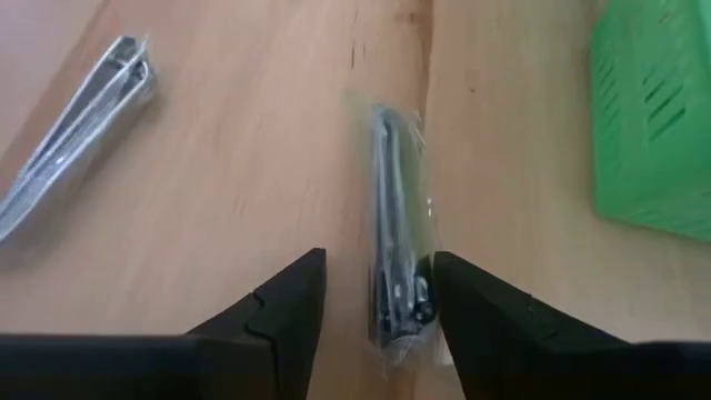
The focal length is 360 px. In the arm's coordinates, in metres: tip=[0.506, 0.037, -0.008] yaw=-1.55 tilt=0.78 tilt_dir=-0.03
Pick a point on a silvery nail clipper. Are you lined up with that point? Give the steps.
Silvery nail clipper: at (67, 145)
Going straight down, the gripper lands at: (387, 263)
Offset right in the picture ≈ -0.098 m
Offset up in the picture ≈ 0.032 m
Picture right, in the arm's axes = (cos(yaw), sin(yaw)) = (cos(-1.55), sin(-1.55)) = (0.021, -1.000)
Picture up, in the arm's axes = (-sin(yaw), cos(yaw)) = (1.000, 0.021)
Move = offset right × picture right + offset up × picture up = -0.098 × (0.021, -1.000) + 0.032 × (1.000, 0.021) = (0.030, 0.099) m
Goal = tip + move = (0.506, 0.037) + (0.030, 0.099) = (0.536, 0.136) m
Distance to move = √(0.030² + 0.099²) = 0.103 m
Lined up (within 0.02 m)? 0.103 ≥ 0.02, so no
